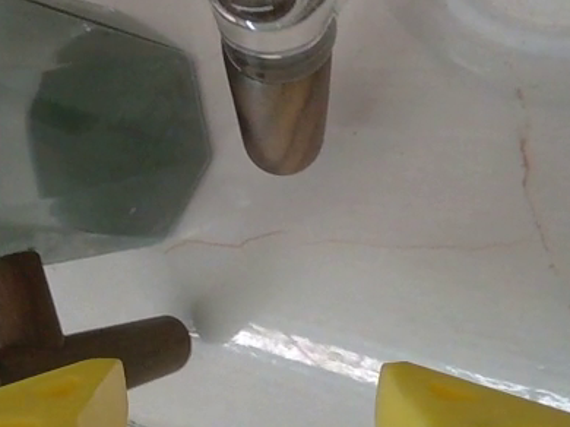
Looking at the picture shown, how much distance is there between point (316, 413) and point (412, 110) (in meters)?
0.104

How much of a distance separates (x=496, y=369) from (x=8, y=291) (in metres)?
0.137

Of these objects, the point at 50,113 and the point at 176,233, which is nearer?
the point at 50,113

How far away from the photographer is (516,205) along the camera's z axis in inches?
6.54

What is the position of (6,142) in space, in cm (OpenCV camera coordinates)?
(-6.2, -1.6, 12.2)

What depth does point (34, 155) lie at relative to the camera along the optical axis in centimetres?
13.1

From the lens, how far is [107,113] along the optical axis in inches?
6.08

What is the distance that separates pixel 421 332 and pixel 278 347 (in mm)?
49

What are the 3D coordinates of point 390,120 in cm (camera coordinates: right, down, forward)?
(3.2, -2.9, 17.8)

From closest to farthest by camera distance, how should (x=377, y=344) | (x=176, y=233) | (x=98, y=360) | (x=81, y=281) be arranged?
(x=98, y=360) → (x=377, y=344) → (x=176, y=233) → (x=81, y=281)

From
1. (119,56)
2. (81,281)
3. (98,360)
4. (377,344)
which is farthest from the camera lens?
(81,281)

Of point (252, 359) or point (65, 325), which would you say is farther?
point (65, 325)

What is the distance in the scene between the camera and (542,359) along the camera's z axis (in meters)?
0.167

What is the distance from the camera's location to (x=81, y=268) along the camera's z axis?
23.1 cm

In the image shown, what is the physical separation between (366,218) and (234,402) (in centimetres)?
8.3

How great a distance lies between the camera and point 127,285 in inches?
8.75

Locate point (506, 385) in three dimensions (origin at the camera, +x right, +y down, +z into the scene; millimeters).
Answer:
(63, 49, 171)

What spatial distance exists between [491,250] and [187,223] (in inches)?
4.05

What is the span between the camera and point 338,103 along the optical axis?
18.3cm

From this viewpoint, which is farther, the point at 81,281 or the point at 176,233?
the point at 81,281

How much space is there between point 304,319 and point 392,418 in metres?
0.106

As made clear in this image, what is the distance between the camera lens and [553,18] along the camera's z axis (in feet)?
0.520

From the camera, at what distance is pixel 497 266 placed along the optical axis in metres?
0.170
